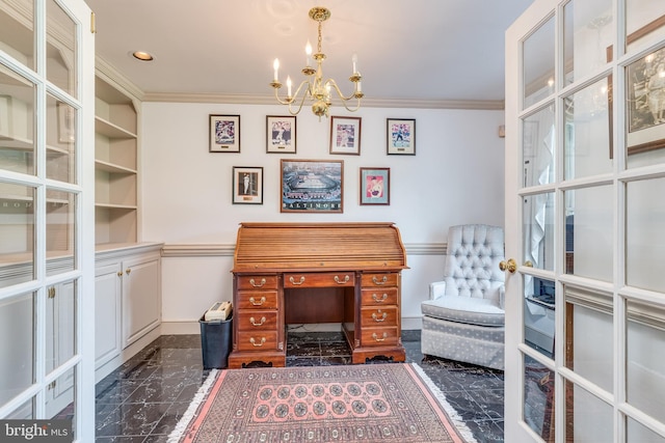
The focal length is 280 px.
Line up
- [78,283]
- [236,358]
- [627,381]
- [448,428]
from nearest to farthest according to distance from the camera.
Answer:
1. [627,381]
2. [78,283]
3. [448,428]
4. [236,358]

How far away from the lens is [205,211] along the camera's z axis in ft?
9.50

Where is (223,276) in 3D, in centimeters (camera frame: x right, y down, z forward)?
(-112, 57, 290)

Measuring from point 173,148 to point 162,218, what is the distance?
72cm

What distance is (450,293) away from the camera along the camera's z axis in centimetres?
261

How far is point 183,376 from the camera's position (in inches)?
83.6

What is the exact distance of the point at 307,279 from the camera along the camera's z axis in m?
2.31

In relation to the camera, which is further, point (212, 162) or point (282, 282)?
point (212, 162)

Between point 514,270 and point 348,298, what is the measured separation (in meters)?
1.83

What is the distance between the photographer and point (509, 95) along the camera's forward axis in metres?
1.23

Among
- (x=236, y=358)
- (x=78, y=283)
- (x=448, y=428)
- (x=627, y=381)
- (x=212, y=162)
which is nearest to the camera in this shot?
(x=627, y=381)

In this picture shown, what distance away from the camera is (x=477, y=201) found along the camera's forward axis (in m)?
3.11

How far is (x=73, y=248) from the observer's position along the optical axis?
100 cm

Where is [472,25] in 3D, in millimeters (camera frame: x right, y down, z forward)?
(916, -1288, 1843)

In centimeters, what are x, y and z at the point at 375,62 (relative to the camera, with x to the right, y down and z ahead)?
(35, -130, 229)

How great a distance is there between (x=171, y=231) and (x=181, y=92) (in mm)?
1407

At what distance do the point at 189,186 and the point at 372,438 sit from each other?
2.65 metres

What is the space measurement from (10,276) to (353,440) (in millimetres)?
1596

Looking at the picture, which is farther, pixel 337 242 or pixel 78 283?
pixel 337 242

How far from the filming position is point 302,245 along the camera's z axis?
2.51m

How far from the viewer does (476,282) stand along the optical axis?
2615mm

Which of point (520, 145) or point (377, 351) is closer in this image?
point (520, 145)

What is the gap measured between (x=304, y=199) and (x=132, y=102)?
190cm
